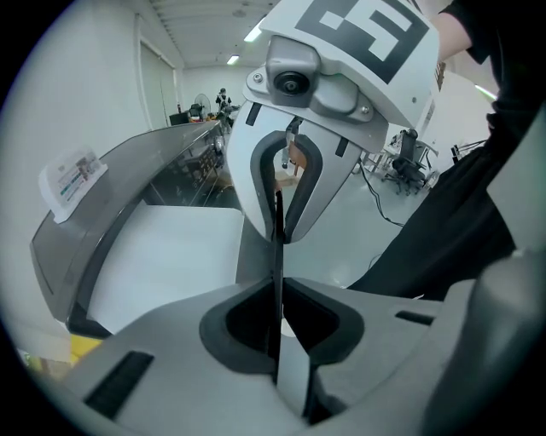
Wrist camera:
From where the picture was taken, the point at (343, 156) is about 7 cm away.
In this image, the depth of the point at (206, 301) is roughly 6 cm.
The depth of the point at (343, 199) exceeds that of the point at (371, 143) by 159 cm.
The distance between the lens and the point at (337, 121) is 6 cm.
Comparing the point at (253, 100) and the point at (385, 169), the smaller distance from the camera belongs to the point at (253, 100).
